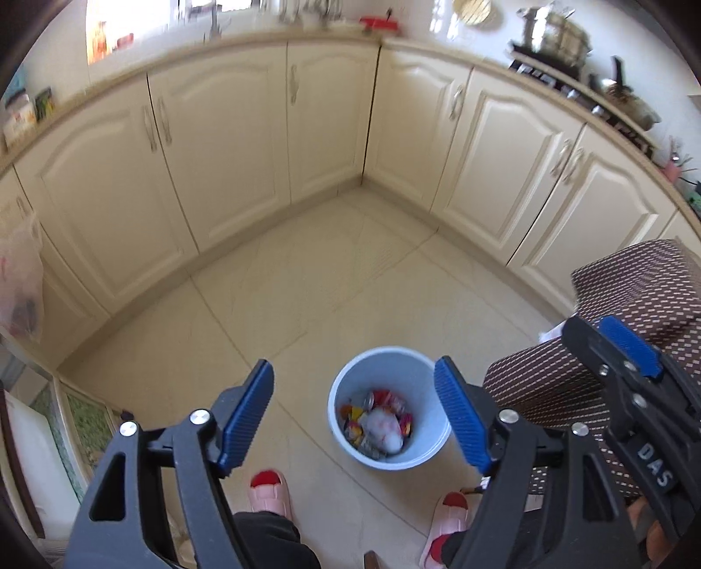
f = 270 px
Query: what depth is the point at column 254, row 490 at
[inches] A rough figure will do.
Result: 20 inches
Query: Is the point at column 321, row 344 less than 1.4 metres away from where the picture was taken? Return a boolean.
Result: true
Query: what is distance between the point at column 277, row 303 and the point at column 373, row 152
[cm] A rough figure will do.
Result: 81 centimetres
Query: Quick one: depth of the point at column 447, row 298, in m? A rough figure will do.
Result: 0.95 metres
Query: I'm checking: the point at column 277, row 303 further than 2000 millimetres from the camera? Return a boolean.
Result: false
